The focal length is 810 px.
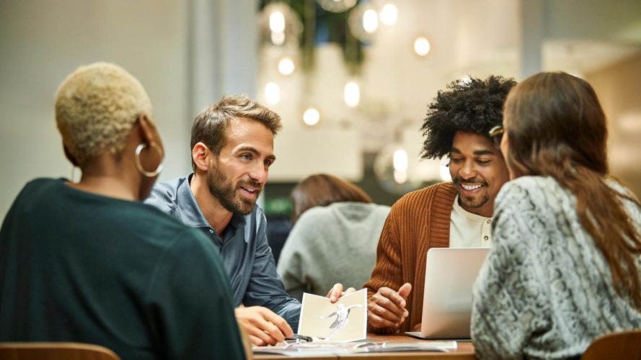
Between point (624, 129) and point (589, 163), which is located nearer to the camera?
point (589, 163)

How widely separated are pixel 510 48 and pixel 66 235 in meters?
5.01

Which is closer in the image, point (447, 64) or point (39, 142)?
point (39, 142)

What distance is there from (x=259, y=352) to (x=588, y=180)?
3.12 ft

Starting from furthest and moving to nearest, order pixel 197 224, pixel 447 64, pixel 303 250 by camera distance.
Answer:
1. pixel 447 64
2. pixel 303 250
3. pixel 197 224

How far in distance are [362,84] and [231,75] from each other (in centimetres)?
374

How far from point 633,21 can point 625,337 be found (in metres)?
4.14

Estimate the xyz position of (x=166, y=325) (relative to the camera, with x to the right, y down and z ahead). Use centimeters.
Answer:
(-31, 30, 166)

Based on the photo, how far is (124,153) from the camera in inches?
71.2

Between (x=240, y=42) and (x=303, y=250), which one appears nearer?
(x=303, y=250)

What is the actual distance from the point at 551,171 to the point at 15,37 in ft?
11.0

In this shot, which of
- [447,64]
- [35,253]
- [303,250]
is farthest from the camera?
[447,64]

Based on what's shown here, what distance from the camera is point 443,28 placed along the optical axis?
844cm

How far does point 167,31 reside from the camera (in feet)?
16.4

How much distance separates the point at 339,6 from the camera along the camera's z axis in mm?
7039

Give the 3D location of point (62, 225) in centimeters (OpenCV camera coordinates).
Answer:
(-55, 10, 172)

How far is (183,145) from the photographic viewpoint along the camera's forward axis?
4949 mm

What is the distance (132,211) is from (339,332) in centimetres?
95

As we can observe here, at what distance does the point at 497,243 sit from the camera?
1968 mm

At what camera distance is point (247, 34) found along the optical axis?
513 cm

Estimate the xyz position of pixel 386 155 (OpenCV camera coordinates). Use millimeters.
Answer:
(644, -242, 7898)

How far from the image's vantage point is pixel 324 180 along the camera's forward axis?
4.55 meters

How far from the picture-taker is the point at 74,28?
4699 millimetres
